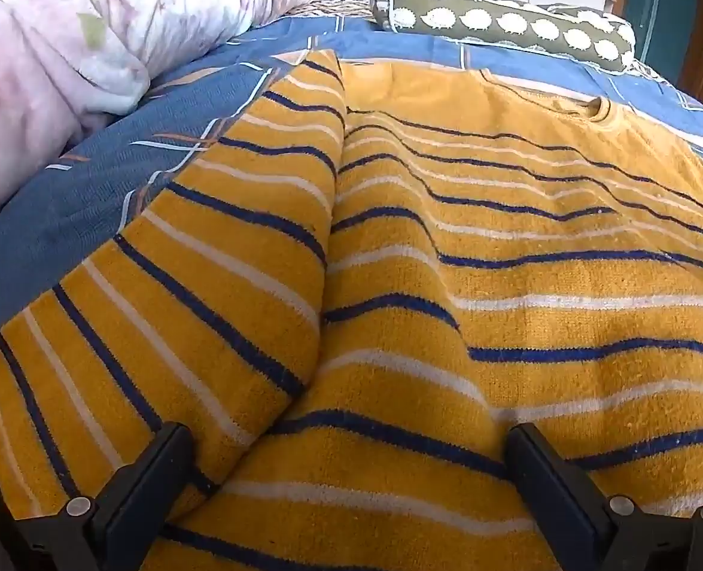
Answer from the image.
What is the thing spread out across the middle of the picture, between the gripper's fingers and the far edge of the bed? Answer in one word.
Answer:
Sweater
Find the difference in distance from the camera, the blue patterned sheet at (74, 206) versus the yellow sweater at (535, 254). (Unit: millimeters) Just the number.
Answer:
41
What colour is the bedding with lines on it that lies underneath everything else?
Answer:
Blue
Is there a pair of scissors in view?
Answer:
No
